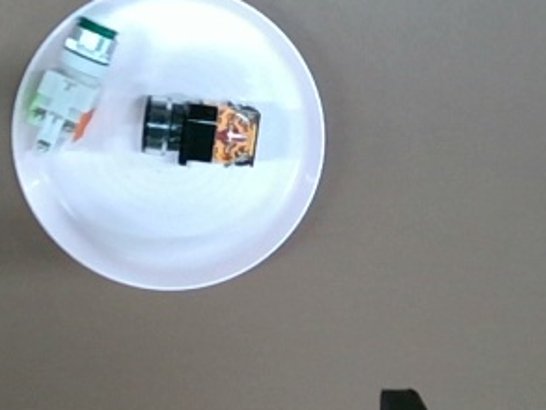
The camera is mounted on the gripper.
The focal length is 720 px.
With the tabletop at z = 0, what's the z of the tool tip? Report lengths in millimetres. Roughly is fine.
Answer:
287
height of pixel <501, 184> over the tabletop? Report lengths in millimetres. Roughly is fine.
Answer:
0
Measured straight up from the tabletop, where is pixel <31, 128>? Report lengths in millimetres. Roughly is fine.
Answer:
19
